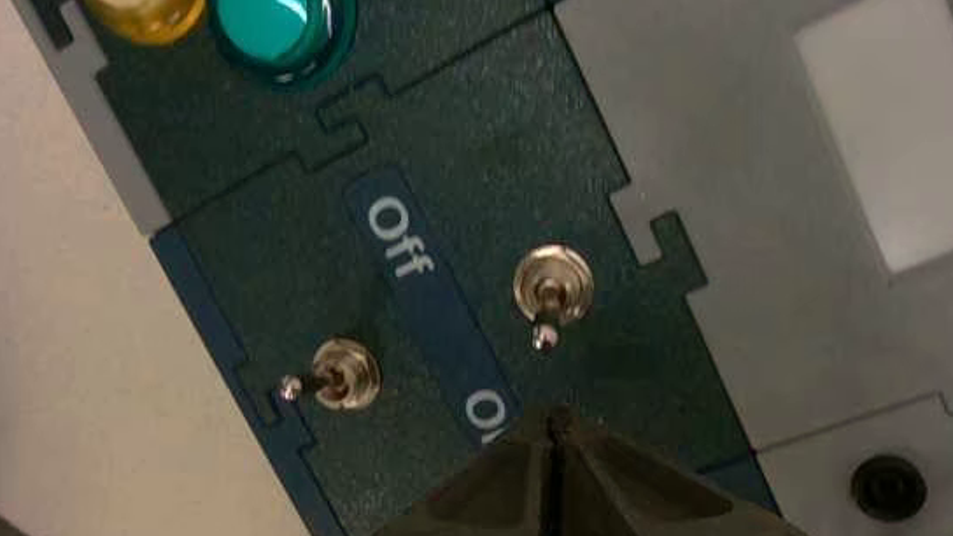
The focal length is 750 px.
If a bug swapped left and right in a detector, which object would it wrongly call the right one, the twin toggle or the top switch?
The twin toggle.

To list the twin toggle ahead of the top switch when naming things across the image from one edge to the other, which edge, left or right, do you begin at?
Left.

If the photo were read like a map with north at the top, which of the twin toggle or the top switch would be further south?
The twin toggle.

